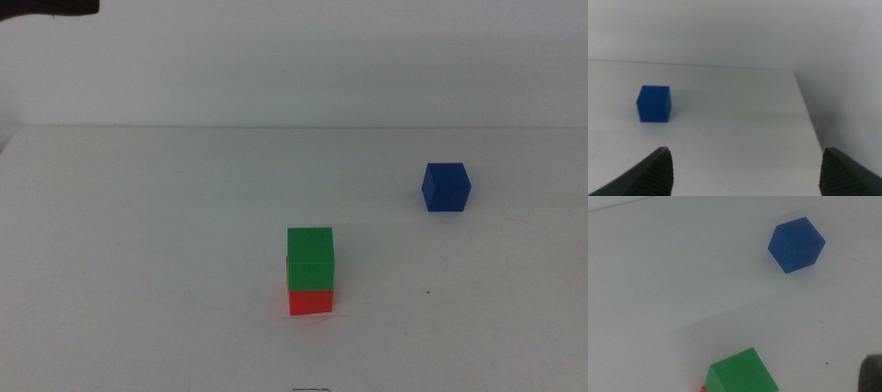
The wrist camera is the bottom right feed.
[INFO] object width the blue cube @ (x=796, y=245): 7.0 cm.
[INFO] proximity winner the blue cube @ (x=796, y=245) vs the green cube @ (x=741, y=379): The green cube.
